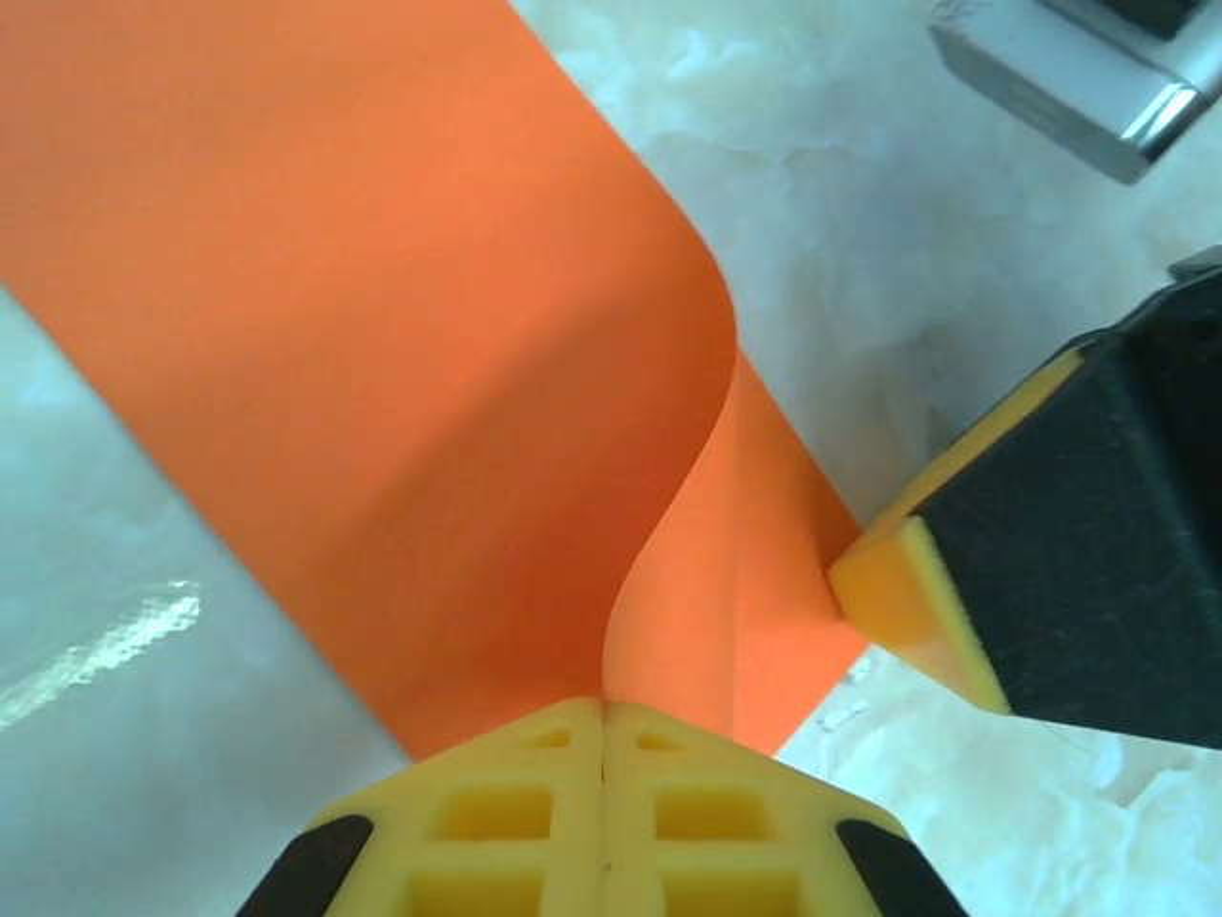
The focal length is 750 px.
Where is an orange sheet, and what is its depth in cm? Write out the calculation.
Position in the image: (346, 249)
Edges: (213, 524), (639, 165)
Size in pixels = √((639 - 213)² + (524 - 165)²) = 557 px
Actual size ≈ 10.0 cm
Depth = focal length × actual size / size in pixels = 750 × 10.0 / 557 = 13.5 cm
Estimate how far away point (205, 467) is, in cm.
11.5
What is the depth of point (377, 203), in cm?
12.7
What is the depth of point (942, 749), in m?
0.165
